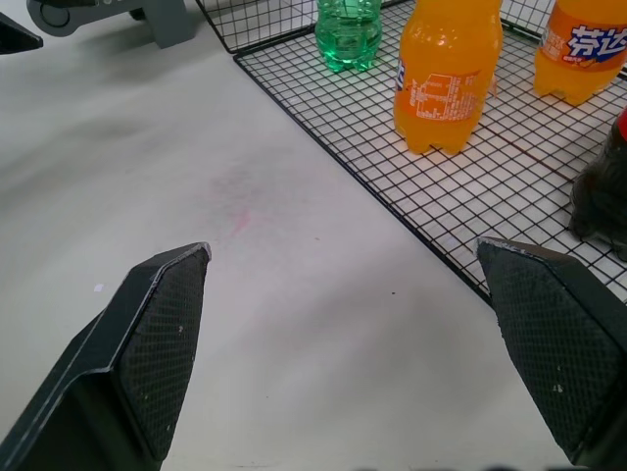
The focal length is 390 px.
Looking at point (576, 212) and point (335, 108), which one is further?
point (335, 108)

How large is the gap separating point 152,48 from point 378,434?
1.360 ft

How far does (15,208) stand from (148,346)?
0.889 feet

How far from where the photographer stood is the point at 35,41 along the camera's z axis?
0.723 feet

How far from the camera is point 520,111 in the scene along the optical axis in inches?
11.93

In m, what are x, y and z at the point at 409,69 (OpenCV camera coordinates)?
(0.063, -0.101, 0.238)

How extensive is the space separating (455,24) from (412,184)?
0.097 metres

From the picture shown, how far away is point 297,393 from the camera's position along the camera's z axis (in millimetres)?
179

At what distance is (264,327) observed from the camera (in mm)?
202

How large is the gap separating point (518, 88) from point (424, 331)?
0.244m

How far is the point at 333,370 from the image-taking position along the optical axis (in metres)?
0.185

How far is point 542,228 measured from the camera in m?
0.230

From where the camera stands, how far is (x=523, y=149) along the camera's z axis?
0.275 meters

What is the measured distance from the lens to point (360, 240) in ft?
0.767

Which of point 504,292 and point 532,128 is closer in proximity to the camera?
point 504,292

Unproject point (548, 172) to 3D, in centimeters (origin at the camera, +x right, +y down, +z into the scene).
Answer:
(16.3, -4.1, 25.9)

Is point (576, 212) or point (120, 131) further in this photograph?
point (120, 131)

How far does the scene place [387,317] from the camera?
20.0cm

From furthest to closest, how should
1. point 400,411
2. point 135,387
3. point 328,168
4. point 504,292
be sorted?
point 328,168 > point 400,411 > point 504,292 > point 135,387

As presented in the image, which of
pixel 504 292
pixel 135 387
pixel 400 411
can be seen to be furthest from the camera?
pixel 400 411

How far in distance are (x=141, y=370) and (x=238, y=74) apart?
1.148 ft

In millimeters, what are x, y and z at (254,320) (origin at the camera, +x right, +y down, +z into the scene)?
(-28, 46, 204)

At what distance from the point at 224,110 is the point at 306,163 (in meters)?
0.099
